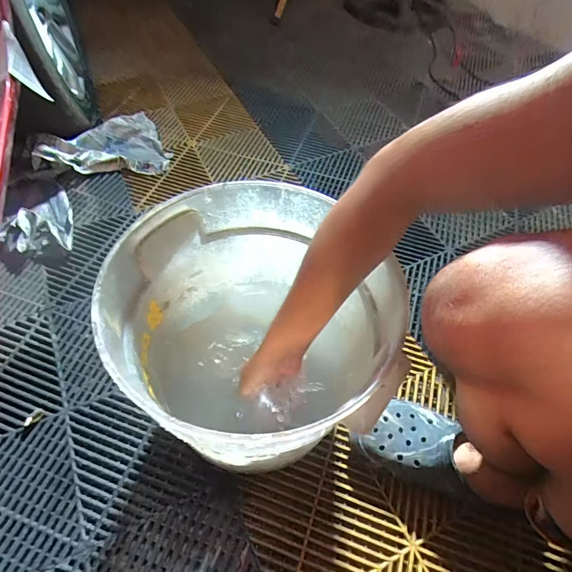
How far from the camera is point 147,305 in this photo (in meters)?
0.472

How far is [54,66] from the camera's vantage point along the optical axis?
0.726m

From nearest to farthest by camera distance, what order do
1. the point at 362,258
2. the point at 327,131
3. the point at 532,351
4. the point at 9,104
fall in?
the point at 532,351 < the point at 362,258 < the point at 9,104 < the point at 327,131

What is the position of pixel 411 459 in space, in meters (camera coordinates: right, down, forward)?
(0.174, 0.241, 0.517)

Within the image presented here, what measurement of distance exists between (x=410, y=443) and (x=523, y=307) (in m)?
0.398

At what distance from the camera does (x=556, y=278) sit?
0.195 metres

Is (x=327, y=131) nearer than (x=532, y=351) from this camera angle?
No

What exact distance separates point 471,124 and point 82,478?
0.639m

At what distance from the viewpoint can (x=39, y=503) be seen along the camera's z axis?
51.5 centimetres

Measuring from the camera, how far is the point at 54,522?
1.648ft

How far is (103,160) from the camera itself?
86.1cm

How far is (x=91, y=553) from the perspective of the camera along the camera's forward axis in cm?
48.1

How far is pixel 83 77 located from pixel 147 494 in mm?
1001

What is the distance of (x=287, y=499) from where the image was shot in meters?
0.530

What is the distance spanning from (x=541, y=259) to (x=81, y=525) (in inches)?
24.13

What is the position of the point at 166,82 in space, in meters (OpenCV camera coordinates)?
(-0.351, -0.595, 1.086)

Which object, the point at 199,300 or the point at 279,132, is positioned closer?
the point at 199,300

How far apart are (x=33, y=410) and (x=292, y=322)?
452mm

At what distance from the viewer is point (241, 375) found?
502 millimetres

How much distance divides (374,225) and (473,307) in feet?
0.518

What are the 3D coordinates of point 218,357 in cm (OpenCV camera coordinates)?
(-9.6, 10.3, 53.2)

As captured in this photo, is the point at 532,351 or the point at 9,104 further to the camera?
the point at 9,104

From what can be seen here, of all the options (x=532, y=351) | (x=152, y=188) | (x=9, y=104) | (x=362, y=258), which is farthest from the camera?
(x=152, y=188)
